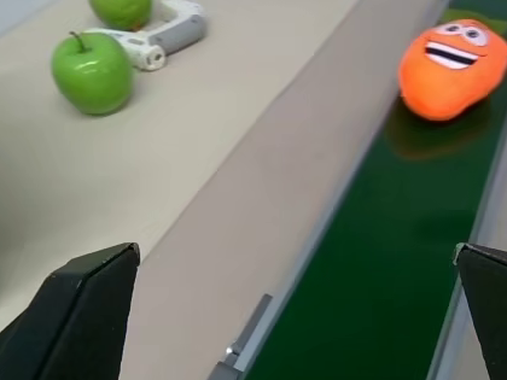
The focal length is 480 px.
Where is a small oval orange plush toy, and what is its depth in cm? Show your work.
Location: (455, 63)
Opposite edges: (410, 108), (490, 29)
Size in the image = √((490 − 410)² + (108 − 29)²) = 112 px
True size ≈ 7.8 cm
Depth = focal length × true size ÷ size in the image = 480 × 7.8 ÷ 112 = 33.4 cm
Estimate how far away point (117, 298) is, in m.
0.089
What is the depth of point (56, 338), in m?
0.066
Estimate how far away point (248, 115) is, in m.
0.478
